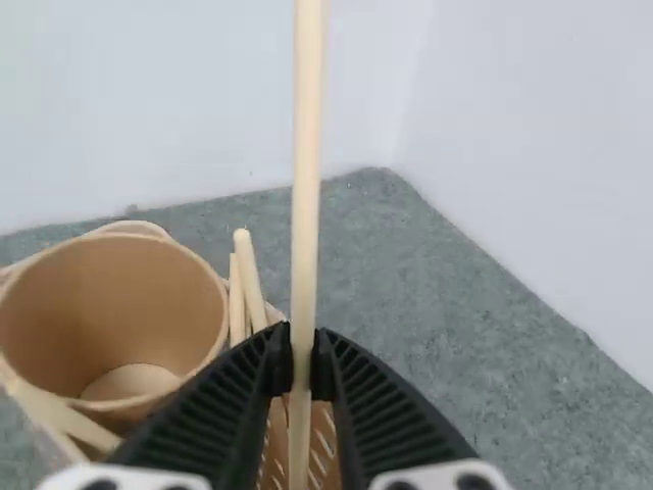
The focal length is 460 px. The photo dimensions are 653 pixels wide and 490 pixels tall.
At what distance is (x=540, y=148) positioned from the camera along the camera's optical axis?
45.0 centimetres

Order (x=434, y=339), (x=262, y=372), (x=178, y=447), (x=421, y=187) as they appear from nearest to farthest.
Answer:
(x=178, y=447) < (x=262, y=372) < (x=434, y=339) < (x=421, y=187)

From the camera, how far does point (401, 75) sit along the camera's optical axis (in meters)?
0.555

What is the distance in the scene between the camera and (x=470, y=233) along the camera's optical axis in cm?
55.9

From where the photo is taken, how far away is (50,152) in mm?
410

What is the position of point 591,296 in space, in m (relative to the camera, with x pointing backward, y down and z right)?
(-0.446, 0.049, 0.246)

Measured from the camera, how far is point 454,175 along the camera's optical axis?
1.808 ft

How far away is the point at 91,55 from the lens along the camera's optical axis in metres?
0.379

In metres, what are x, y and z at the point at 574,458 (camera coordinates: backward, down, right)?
(-0.369, 0.171, 0.191)

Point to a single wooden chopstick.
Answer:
(306, 153)

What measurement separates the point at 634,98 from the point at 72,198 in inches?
19.86

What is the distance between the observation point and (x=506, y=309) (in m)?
0.482

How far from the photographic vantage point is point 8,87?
0.364 m

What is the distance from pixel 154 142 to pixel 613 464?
49.5cm

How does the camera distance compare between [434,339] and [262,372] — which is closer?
[262,372]

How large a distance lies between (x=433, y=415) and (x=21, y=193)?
45.5 centimetres

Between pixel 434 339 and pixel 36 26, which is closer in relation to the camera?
pixel 36 26

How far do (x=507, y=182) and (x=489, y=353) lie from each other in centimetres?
18.3
